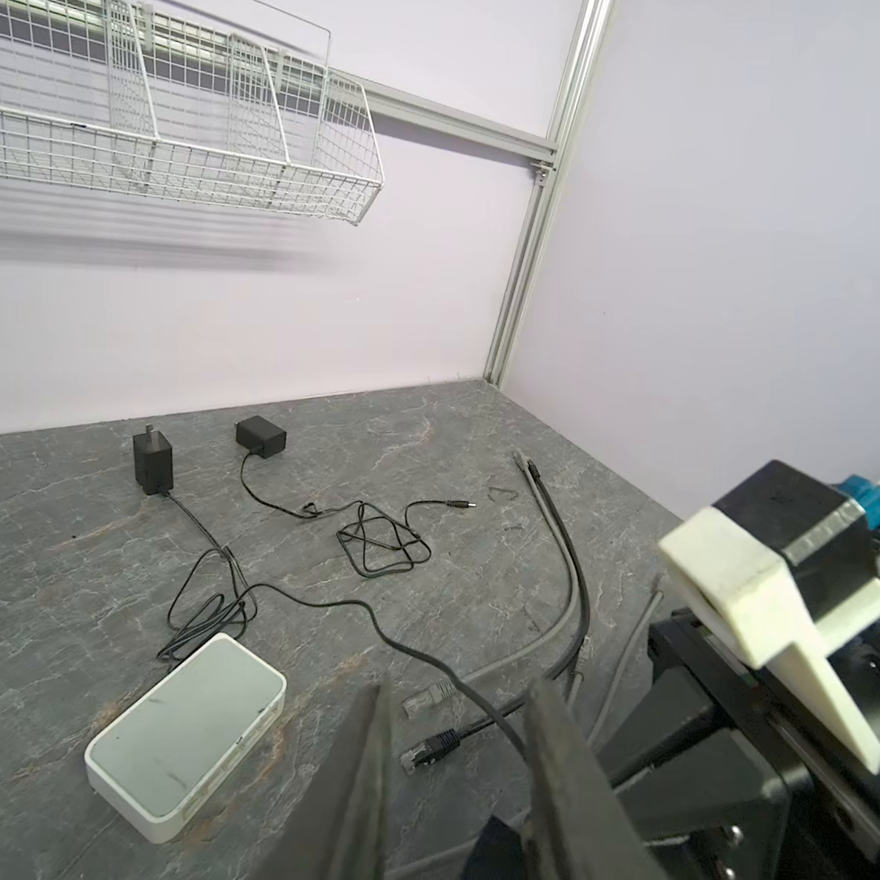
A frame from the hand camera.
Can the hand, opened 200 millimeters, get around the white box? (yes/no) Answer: Yes
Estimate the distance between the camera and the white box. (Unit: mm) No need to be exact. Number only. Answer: 298
